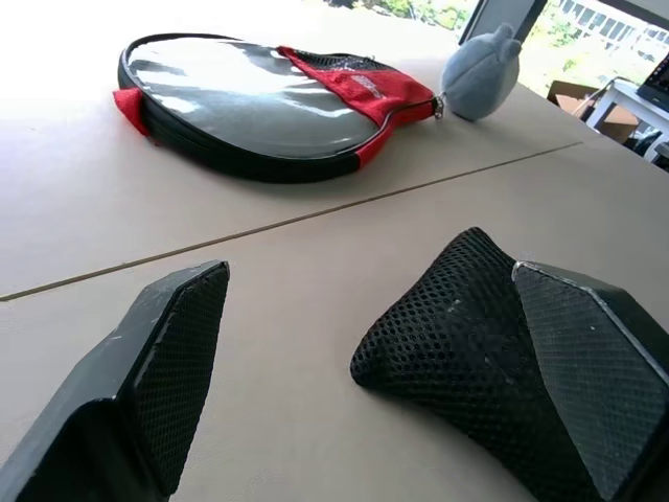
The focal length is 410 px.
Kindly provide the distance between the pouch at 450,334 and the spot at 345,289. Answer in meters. About 0.056 m
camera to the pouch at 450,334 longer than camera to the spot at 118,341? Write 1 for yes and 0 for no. 1
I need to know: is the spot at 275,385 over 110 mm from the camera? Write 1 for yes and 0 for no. 1
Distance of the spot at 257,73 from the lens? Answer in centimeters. About 29.9 cm
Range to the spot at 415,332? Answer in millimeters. About 158 mm
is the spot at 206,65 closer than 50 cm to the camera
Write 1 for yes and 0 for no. 1
